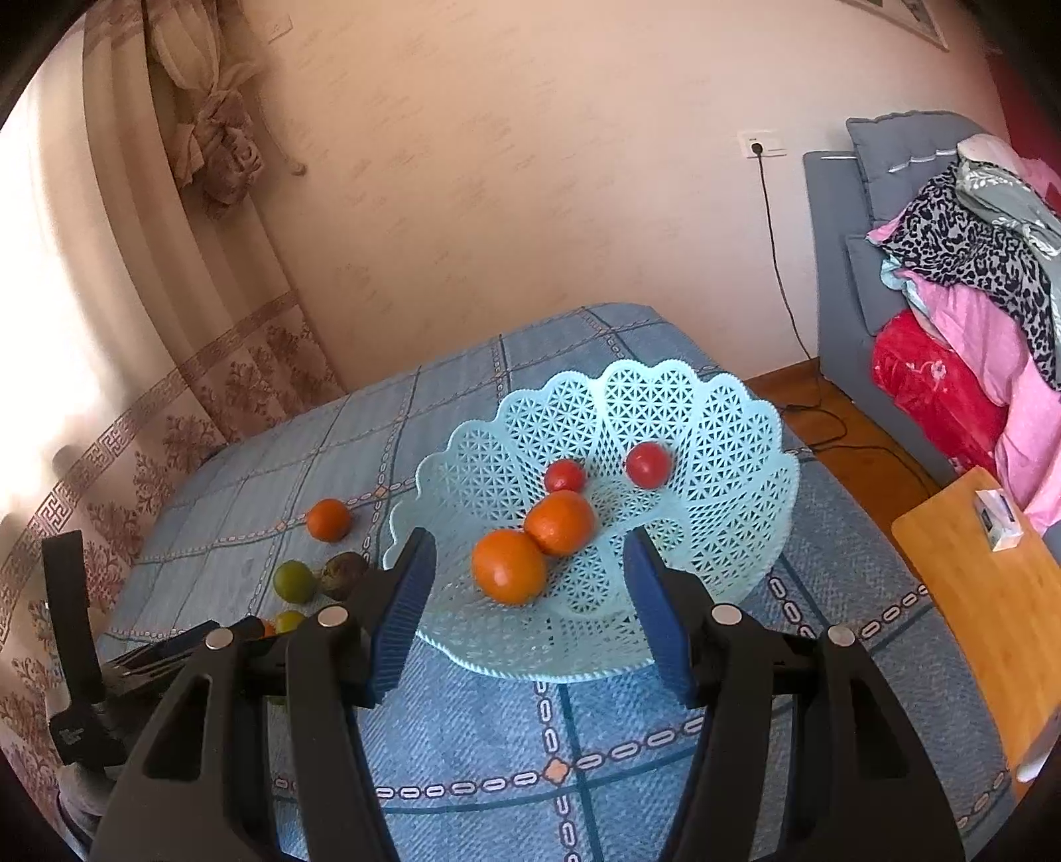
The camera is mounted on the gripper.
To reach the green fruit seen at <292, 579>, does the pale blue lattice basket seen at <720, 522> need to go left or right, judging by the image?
left

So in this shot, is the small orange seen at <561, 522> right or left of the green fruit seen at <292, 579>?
right

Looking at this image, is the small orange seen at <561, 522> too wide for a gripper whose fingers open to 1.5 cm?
Yes

